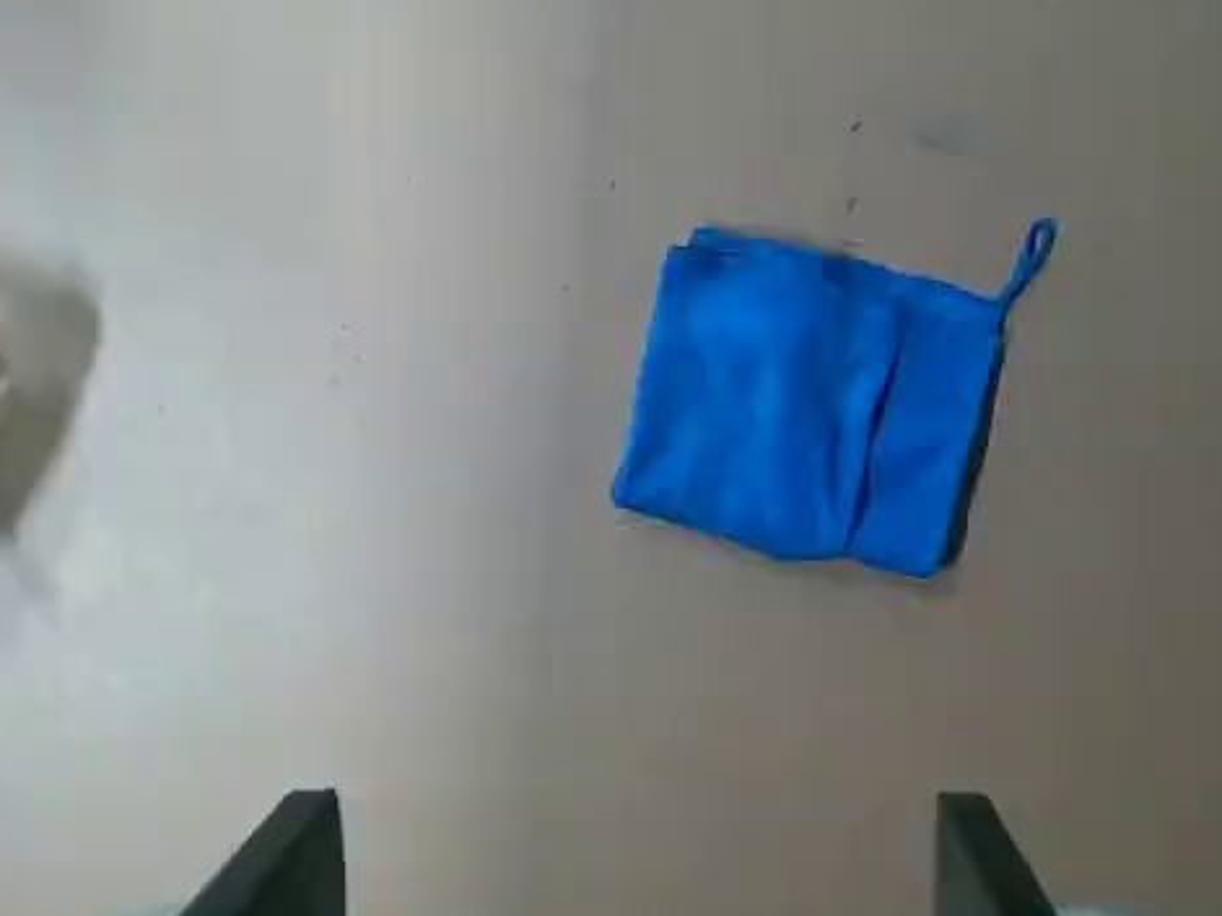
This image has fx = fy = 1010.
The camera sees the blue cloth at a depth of 49 cm.
